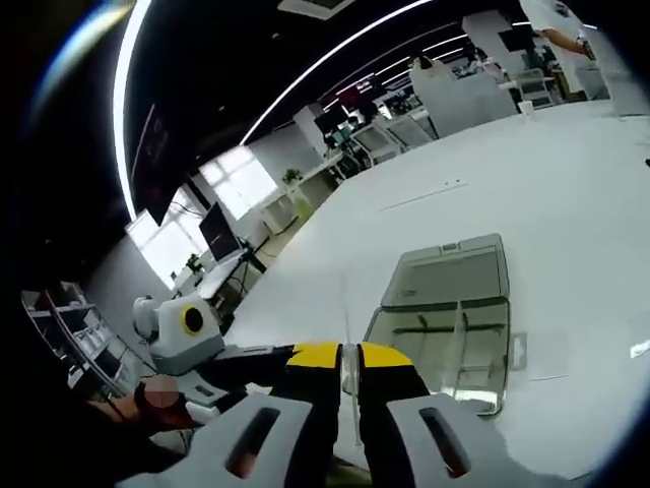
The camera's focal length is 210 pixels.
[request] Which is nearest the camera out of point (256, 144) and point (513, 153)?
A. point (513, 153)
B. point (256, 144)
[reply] A
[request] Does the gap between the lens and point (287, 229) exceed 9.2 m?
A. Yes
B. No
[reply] B
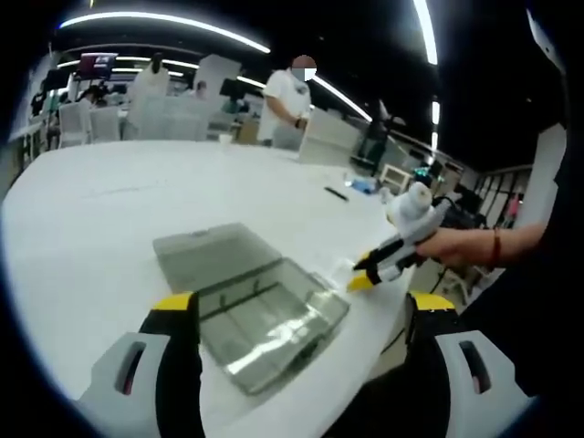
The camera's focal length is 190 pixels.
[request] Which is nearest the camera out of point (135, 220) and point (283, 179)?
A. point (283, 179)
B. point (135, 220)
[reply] B
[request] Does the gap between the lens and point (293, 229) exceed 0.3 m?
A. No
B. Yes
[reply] B
